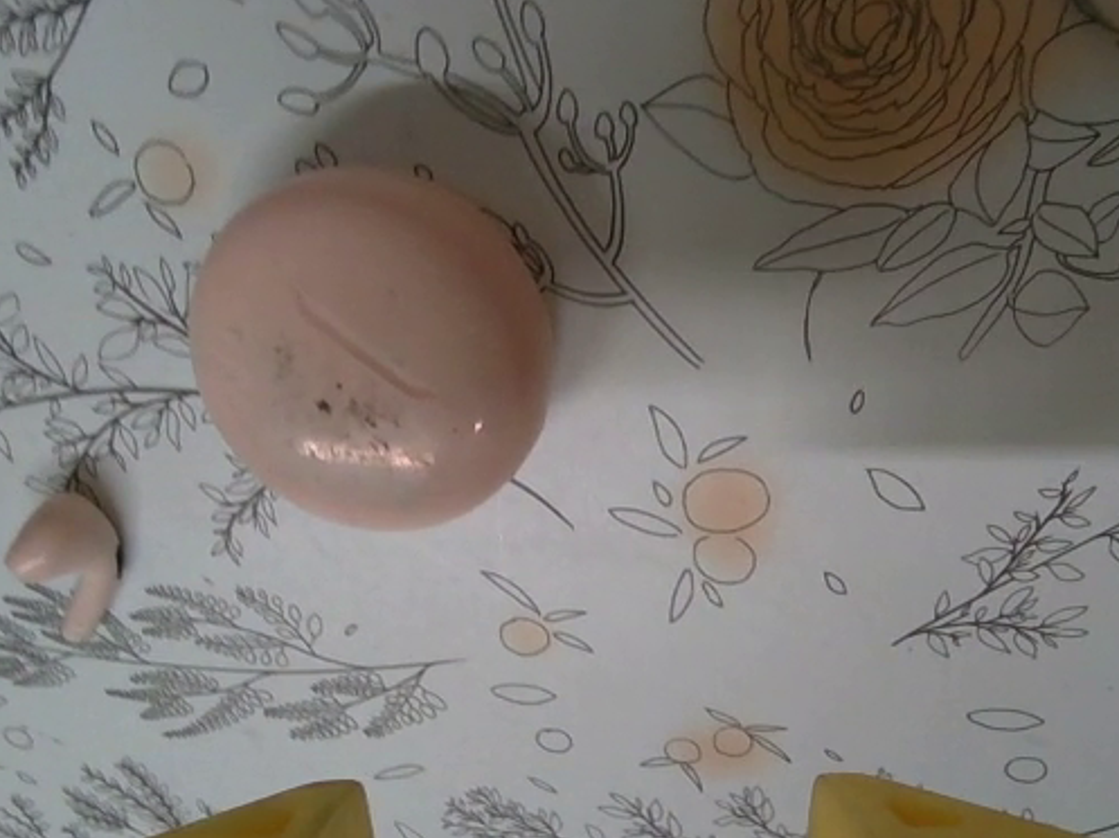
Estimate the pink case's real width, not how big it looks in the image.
It measures about 4.8 cm.
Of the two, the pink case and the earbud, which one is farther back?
The earbud is further.
